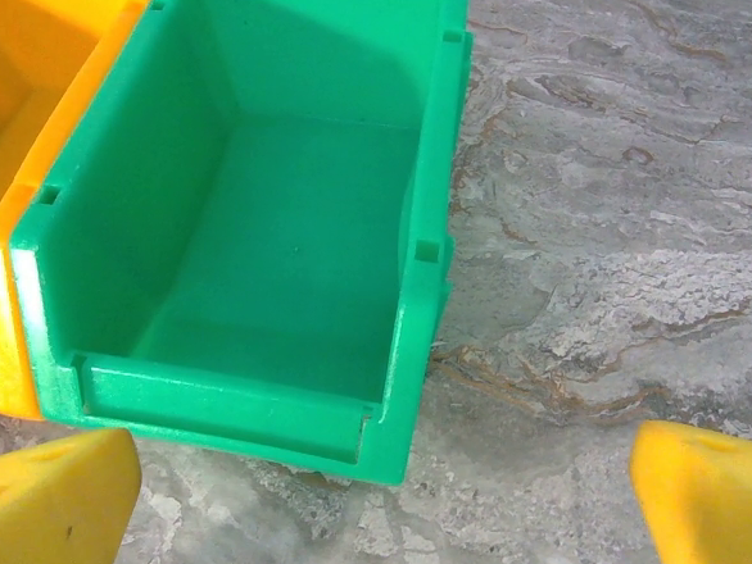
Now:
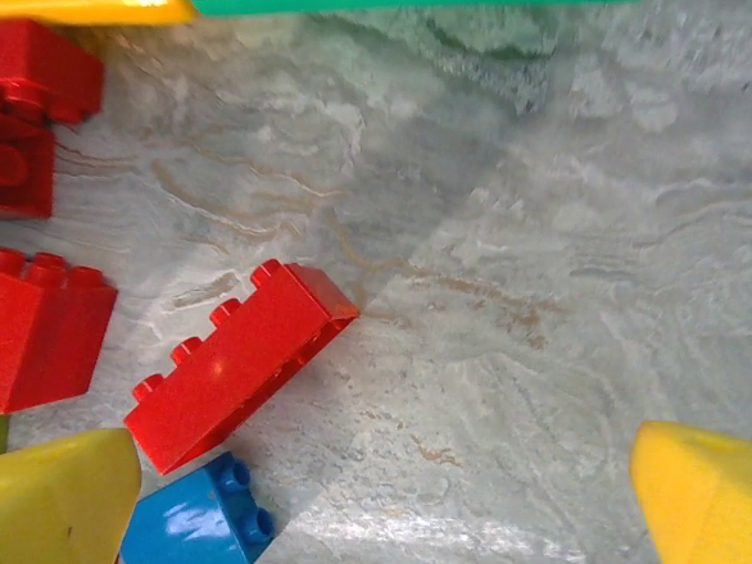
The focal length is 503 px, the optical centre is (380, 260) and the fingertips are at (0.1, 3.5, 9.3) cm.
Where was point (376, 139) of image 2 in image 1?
[187, 539]
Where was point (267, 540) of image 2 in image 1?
out of view
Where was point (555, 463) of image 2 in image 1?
out of view
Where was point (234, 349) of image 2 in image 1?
out of view
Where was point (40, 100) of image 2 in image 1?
out of view
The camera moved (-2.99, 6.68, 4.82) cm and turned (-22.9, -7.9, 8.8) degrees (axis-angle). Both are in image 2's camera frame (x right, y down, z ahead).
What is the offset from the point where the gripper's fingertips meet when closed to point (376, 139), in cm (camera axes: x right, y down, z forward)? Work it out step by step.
Match in image 1: (187, 539)
Lens distortion: small
Without the rotation = (187, 539) rotated by (22.9, 7.9, -8.8) degrees = (306, 326)
Disparity in y = 326 - 139 = 187 px
Pixels from centre = 326 - 260 = 66 px
Depth = (focal length * move down - pixels from centre * move ahead) / disparity = (503 * 6.68 - 66 * 4.82) / 187 = (3360.04 - 318.12) / 187 = 3041.92 / 187 = 16.3 cm
Right of the camera = (x - centre x) * depth / focal length = (376 - 380) * 16.3 / 503 = -0.1 cm
Down from the camera = (y - centre y) * depth / focal length = (139 - 260) * 16.3 / 503 = -3.9 cm
Offset = (right, down, depth) - fingertips = (-0.1, -3.9, 16.3) - (0.1, 3.5, 9.3) = (-0.2, -7.4, 7.0) cm
Between the fingers? no
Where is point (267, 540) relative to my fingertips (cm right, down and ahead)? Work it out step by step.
Match in image 1: out of view, so can't triangulate
Estimated depth ≈ 14.9 cm
Right of the camera = (x - centre x) * depth / focal length = (267 - 380) * 14.9 / 503 = -3.3 cm
Down from the camera = (y - centre y) * depth / focal length = (540 - 260) * 14.9 / 503 = 8.3 cm
Offset = (right, down, depth) - fingertips = (-3.3, 8.3, 14.9) - (0.1, 3.5, 9.3) = (-3.4, 4.8, 5.6) cm
Between the fingers? no
